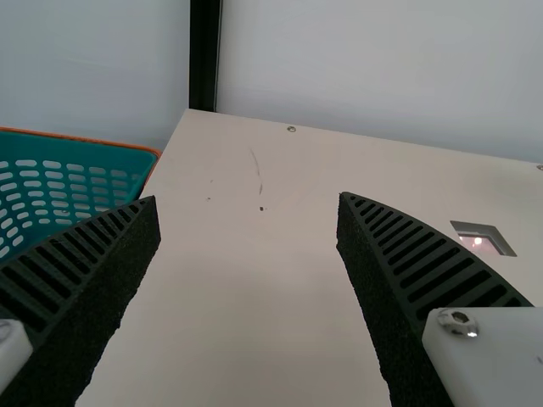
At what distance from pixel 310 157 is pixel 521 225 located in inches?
11.15

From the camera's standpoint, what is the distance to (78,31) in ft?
1.651

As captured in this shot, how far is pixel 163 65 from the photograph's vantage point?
53.1cm

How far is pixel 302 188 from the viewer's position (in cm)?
40.2

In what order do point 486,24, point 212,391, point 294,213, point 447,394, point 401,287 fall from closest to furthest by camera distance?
point 447,394, point 401,287, point 212,391, point 294,213, point 486,24

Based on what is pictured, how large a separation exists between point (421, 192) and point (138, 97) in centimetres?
47.5

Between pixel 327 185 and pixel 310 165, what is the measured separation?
0.044m

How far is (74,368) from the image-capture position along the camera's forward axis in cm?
8.1

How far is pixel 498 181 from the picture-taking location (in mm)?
496

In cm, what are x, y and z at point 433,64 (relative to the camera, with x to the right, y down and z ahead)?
(25.5, -21.1, 51.9)

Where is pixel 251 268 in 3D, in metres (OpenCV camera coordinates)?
(-0.018, 0.063, 0.296)

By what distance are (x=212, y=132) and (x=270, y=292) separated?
0.893ft

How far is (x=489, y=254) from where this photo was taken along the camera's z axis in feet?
1.192

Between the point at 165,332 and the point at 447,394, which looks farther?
the point at 165,332

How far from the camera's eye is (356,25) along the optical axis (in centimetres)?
48.6

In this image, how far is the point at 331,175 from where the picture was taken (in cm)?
43.4

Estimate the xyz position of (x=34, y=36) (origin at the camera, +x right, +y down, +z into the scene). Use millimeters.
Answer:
(-367, -251, 508)

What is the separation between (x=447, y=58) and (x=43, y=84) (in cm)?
66.3

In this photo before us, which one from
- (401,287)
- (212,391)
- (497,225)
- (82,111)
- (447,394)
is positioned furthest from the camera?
(82,111)

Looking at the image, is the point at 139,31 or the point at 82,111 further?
the point at 82,111

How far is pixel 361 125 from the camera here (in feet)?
1.910

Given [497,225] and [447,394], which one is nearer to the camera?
[447,394]

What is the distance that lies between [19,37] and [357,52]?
52.4 cm
